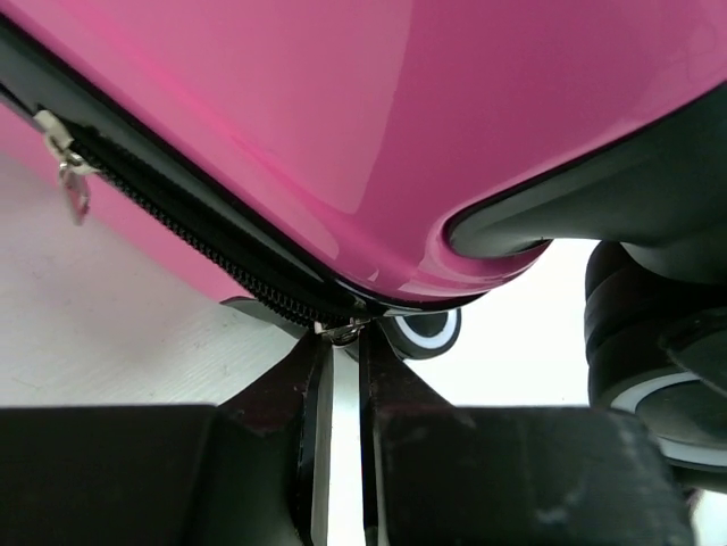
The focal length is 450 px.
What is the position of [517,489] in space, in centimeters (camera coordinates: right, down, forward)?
(1.0, 1.5, 3.0)

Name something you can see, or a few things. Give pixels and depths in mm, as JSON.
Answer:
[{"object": "black zipper track", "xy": [193, 228], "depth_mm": 105}]

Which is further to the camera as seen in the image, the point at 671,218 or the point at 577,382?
the point at 577,382

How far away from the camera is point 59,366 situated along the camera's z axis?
0.612ft

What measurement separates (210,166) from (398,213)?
4.1 cm

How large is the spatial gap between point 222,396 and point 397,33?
19.6cm

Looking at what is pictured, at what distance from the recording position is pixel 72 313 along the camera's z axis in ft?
0.63

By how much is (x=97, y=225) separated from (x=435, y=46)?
192 mm

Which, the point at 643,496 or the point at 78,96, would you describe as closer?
the point at 643,496

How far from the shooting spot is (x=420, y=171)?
0.275 ft

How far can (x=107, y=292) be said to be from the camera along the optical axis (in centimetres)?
20.0

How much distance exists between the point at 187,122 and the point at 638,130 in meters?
0.08

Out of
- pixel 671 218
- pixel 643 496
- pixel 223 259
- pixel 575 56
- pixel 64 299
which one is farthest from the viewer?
pixel 64 299

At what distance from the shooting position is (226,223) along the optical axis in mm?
105

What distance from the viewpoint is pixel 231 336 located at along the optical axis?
0.23 m

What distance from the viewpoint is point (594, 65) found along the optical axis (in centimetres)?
6.2

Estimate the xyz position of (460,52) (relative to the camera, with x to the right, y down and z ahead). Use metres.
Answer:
(0.014, -0.033, 0.065)

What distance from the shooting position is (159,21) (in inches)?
2.92
